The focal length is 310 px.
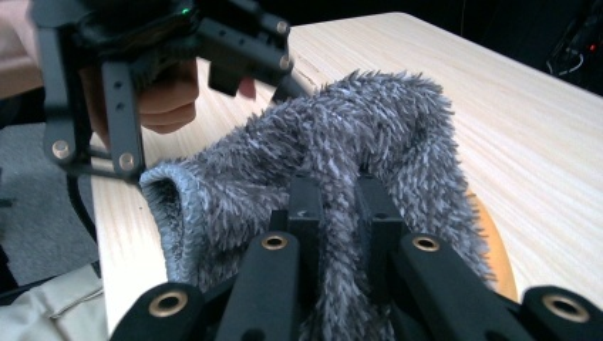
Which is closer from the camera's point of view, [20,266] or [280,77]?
[280,77]

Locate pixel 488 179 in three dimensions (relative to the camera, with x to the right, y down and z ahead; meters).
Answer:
(0.175, 0.009, 0.287)

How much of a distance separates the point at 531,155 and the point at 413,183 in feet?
0.976

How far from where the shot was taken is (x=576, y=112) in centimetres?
38.2

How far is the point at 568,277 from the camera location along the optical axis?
0.711 ft

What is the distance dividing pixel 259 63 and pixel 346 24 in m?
0.493

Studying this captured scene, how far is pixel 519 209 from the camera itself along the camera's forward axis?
0.261m

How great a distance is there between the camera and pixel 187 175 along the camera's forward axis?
0.296ft

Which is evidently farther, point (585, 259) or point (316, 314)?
point (585, 259)

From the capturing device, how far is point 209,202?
8.7cm

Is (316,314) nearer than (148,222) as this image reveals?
Yes

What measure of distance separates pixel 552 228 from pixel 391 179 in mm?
234

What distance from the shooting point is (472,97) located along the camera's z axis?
39.8 cm

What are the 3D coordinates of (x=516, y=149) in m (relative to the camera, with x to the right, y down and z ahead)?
(0.227, -0.021, 0.322)

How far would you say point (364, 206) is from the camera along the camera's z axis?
79 millimetres

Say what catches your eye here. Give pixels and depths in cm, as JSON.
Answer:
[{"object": "grey fuzzy sock", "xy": [369, 121], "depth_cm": 9.4}]

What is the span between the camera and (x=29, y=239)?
101.7cm

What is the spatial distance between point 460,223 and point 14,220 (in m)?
1.432
